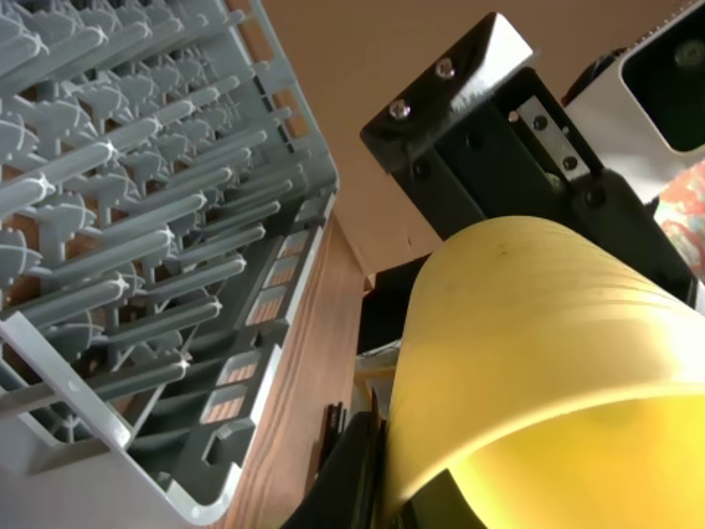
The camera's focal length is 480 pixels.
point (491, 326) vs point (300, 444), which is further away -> Point (300, 444) is the farther one.
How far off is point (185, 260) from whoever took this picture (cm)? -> Somewhere near 40.6 cm.
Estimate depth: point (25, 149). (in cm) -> Point (25, 149) sits about 29.9 cm away.
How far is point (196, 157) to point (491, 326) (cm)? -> Looks like 45.4 cm.
